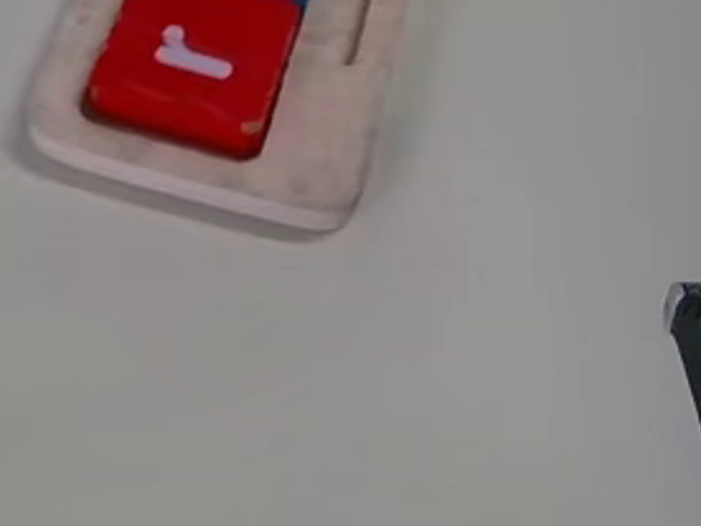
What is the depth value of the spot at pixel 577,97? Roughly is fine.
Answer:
~193 mm
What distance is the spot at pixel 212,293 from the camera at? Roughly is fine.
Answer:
~159 mm
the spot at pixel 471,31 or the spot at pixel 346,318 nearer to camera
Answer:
The spot at pixel 346,318
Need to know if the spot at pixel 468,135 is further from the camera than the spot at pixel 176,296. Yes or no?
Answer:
Yes
